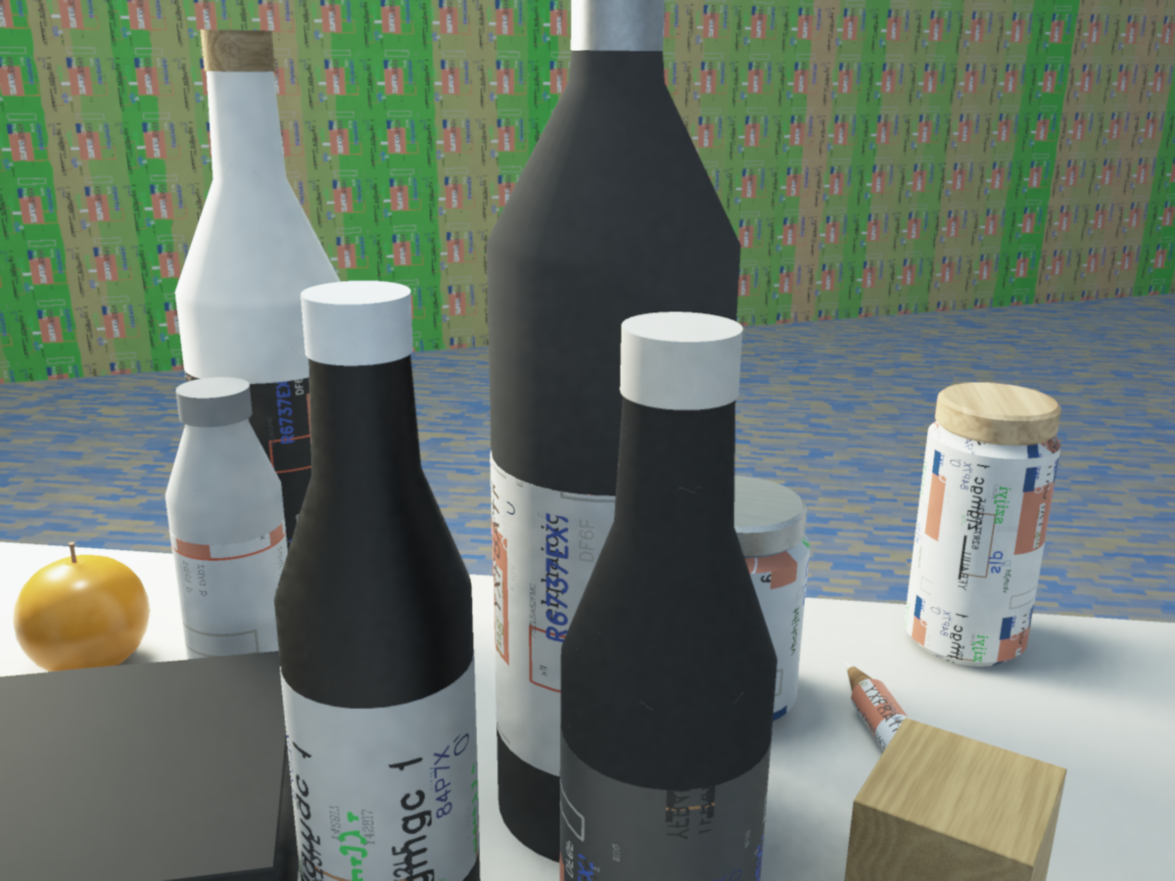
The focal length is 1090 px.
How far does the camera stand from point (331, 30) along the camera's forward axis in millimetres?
3142

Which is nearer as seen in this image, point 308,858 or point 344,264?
point 308,858

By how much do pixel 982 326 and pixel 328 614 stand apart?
3.95m

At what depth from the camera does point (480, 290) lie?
11.609ft

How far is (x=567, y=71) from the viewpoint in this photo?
11.160 feet

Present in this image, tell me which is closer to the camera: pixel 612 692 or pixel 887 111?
pixel 612 692

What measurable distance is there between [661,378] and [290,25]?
318.7 cm

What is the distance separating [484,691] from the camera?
20.96 inches

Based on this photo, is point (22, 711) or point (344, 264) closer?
point (22, 711)

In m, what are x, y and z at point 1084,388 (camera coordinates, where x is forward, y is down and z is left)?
(3.235, -0.155, -1.471)

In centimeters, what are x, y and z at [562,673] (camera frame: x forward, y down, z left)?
(30.0, 6.4, 0.7)

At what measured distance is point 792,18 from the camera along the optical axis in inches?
141.16

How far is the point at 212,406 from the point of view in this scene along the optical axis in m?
0.46

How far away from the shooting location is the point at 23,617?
0.52 m

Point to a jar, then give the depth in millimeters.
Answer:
(982,522), 527 millimeters

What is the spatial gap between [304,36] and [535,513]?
3.09 meters

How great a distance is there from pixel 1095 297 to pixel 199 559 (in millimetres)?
4536

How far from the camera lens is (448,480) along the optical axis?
249.9 cm
